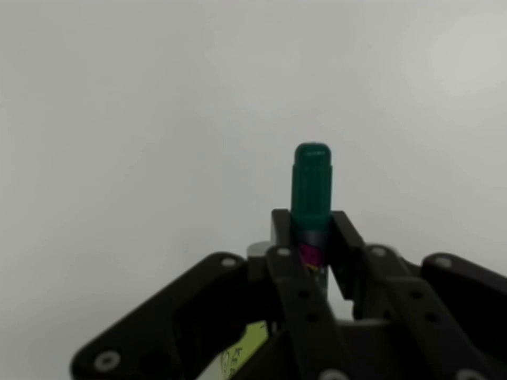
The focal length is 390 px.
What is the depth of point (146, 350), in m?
0.085
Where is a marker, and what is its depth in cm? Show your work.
Position in the image: (313, 169)
Endpoints: (291, 217), (330, 218)
Span in pixels = √((330 − 291)² + (218 − 217)²) = 39 px
Physical span ≈ 1.6 cm
Distance = focal length × physical span ÷ span in pixels = 390 × 1.6 ÷ 39 = 16.0 cm
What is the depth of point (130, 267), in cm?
28.4
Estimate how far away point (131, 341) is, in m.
0.088
